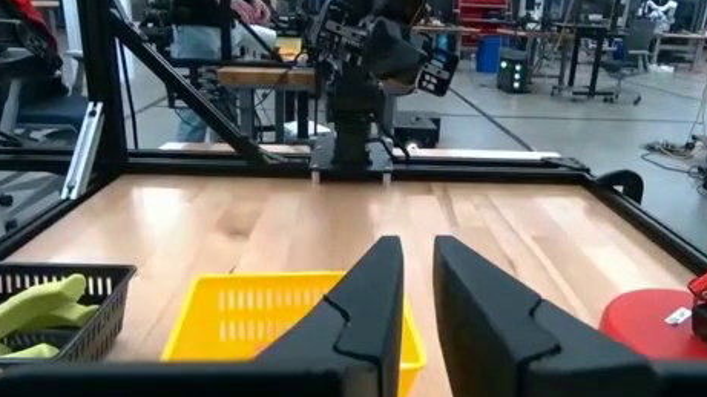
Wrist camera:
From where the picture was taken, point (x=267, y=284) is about 38 cm away.
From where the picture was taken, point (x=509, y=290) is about 8 cm away.
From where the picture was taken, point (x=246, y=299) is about 38 cm away.
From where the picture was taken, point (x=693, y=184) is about 334 cm away.
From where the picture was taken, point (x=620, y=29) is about 471 cm away.
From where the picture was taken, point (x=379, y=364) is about 6 cm away.
